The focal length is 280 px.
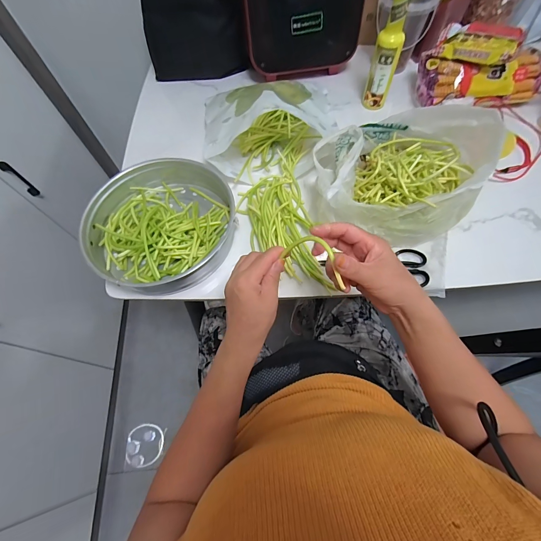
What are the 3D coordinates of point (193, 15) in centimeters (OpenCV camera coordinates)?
(-17.2, -57.0, 63.2)

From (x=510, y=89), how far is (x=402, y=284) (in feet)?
2.023

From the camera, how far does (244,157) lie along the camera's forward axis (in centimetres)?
61.9

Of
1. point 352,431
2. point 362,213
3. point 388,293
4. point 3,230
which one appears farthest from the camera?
point 3,230

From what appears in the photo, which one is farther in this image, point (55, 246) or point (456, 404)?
point (55, 246)

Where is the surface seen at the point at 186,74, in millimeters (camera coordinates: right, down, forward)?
(-218, -509, 735)

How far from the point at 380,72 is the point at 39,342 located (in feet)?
3.556

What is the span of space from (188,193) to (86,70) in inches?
28.86

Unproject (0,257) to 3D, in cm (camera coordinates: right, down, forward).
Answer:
(-65.4, -3.1, 68.7)

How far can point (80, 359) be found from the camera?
3.069 ft

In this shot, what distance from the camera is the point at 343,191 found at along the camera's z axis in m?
0.454

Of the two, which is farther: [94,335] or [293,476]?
[94,335]

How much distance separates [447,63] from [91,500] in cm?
150.1

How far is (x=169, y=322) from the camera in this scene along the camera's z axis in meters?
1.220

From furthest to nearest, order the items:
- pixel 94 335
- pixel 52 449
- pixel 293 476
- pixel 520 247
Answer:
pixel 94 335 > pixel 52 449 > pixel 520 247 > pixel 293 476

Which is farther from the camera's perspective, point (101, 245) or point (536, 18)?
point (536, 18)

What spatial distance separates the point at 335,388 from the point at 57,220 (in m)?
0.940

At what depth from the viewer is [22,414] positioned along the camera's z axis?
2.419 ft

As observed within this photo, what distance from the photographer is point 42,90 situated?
0.876m

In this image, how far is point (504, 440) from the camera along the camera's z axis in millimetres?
288

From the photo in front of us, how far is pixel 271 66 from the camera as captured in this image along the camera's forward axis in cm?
71.3

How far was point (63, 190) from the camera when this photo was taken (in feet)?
3.013

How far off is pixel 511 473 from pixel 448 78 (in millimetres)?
716
